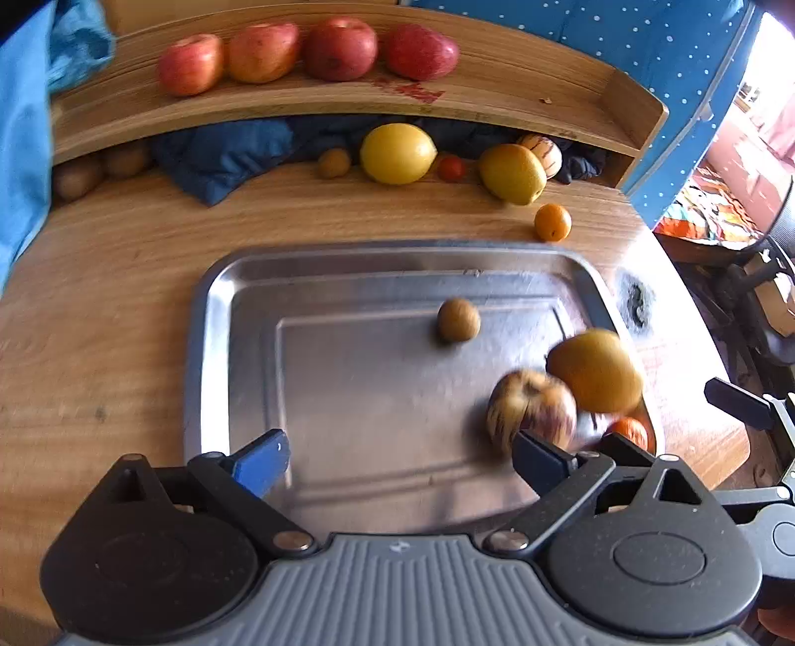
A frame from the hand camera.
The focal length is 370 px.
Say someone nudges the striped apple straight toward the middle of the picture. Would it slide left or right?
left
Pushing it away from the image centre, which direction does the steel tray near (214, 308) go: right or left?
left
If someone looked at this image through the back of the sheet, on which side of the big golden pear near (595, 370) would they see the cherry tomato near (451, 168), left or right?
right
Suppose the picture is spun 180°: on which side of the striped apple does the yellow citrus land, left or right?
right
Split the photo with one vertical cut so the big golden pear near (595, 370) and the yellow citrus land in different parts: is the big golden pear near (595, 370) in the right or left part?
right
